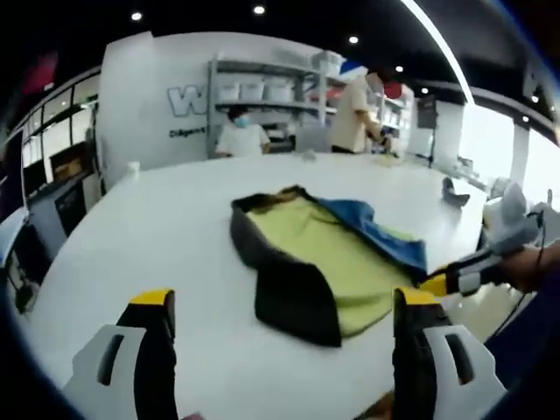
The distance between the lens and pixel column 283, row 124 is 2682 millimeters.
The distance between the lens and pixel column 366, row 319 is 182 millimeters.
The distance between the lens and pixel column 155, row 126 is 1937 millimeters.
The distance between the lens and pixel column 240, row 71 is 2102 millimeters.
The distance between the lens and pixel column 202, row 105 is 2198 millimeters.
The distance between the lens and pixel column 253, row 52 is 2092 millimeters.
